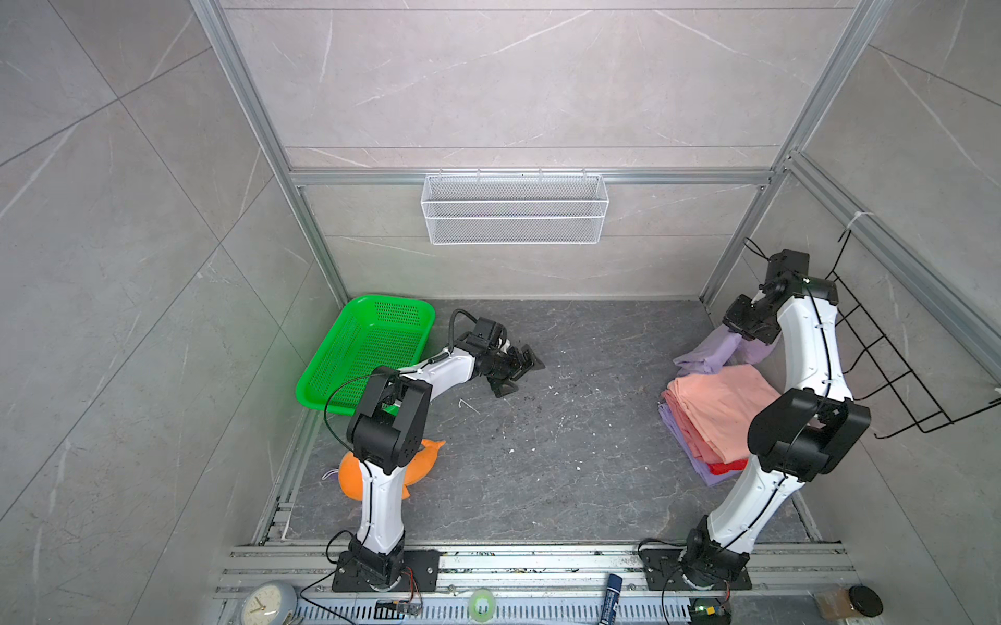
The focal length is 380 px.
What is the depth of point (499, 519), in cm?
81.6
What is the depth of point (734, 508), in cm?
60.8
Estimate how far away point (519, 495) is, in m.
0.848
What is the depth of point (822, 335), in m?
0.547
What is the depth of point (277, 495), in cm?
90.0
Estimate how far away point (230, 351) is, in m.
0.765
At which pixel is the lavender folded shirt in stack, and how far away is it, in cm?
(710, 479), 85.8 cm
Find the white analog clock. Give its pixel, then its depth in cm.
(276, 602), 68.2 cm
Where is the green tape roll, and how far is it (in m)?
(478, 595), 0.723 m
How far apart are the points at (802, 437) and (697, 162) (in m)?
0.693
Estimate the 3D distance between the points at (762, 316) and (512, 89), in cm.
67.6
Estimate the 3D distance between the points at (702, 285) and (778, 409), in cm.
81.0
